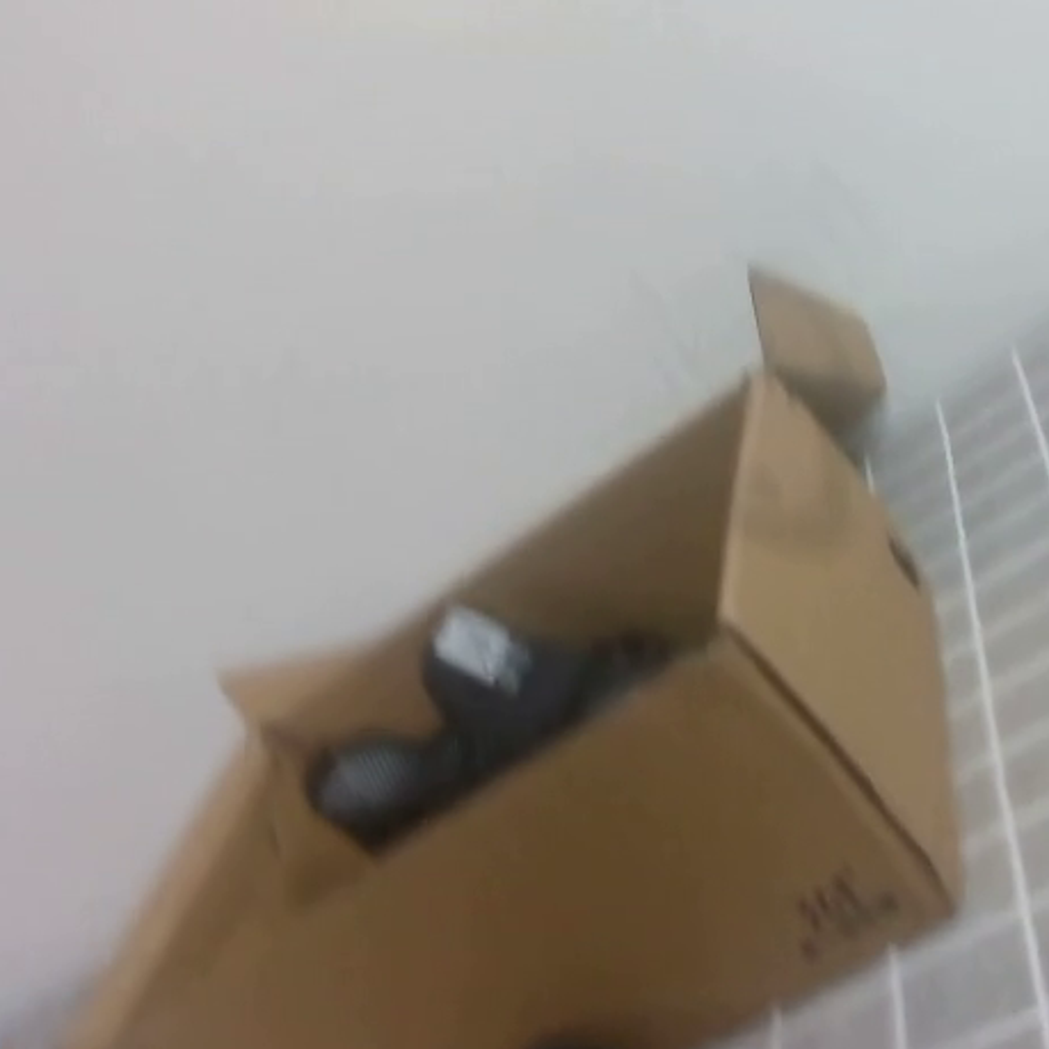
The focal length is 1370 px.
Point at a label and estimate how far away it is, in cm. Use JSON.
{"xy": [474, 641], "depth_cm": 59.6}
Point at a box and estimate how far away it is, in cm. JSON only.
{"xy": [743, 828], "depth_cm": 43.5}
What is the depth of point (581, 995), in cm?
47.6
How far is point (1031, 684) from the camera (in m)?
0.509
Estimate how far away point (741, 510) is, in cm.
45.1
